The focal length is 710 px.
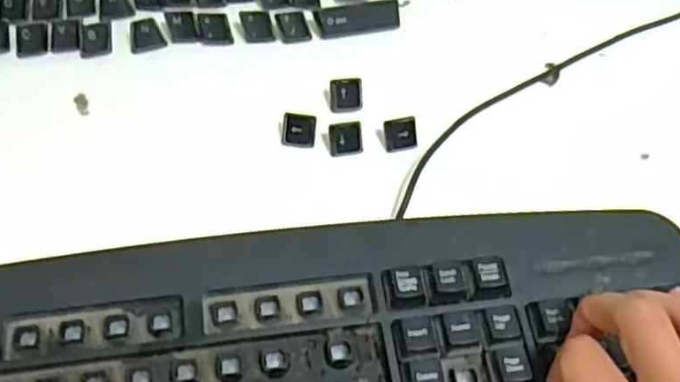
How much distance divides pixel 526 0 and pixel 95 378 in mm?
333

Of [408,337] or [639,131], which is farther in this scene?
[639,131]

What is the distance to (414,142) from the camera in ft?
1.252

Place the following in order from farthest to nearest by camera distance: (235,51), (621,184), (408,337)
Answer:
1. (235,51)
2. (621,184)
3. (408,337)

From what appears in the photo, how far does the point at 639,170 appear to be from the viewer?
38.5 cm

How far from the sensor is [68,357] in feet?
0.995

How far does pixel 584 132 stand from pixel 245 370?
0.745ft

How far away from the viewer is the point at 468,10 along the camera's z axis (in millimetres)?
442

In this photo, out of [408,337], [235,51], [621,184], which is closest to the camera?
[408,337]

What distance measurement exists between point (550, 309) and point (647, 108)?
0.161m

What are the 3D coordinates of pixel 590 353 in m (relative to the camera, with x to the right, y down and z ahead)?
(0.098, 0.063, 0.276)

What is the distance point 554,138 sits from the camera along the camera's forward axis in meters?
0.390

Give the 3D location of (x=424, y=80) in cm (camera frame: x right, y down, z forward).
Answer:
(4.9, -6.4, 41.2)

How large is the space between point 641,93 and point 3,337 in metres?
0.358

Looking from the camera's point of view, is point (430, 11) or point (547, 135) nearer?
point (547, 135)

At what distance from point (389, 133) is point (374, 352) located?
0.403ft

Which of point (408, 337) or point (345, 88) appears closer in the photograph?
point (408, 337)

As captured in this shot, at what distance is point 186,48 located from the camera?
0.414 meters

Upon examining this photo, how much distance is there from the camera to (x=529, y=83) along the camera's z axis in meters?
0.412

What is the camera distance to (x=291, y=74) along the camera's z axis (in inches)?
16.09

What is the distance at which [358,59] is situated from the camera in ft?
1.360

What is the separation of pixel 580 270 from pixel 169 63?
25.1 cm

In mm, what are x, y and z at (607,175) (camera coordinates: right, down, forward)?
(142, -8, 379)
